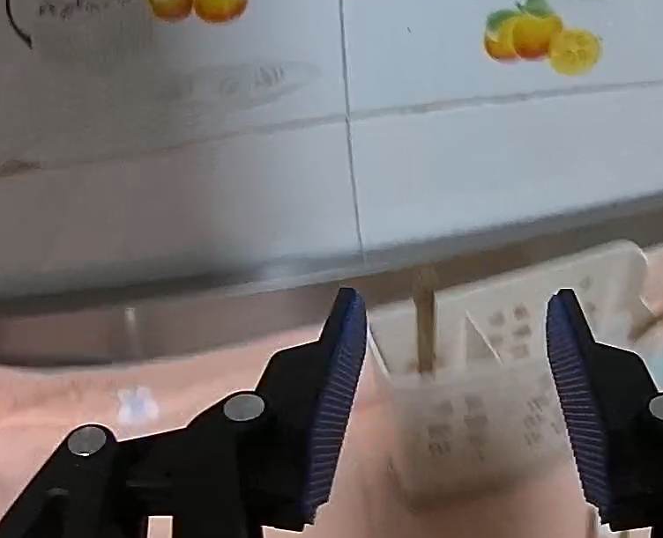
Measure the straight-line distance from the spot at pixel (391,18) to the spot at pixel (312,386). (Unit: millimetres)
299 millimetres
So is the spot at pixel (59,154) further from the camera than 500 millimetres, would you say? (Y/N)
N
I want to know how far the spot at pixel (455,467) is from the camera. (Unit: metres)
0.331 metres
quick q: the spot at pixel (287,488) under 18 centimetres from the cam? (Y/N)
Y
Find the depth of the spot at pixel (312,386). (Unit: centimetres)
9.2 centimetres
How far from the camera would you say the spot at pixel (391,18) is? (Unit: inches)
12.9 inches
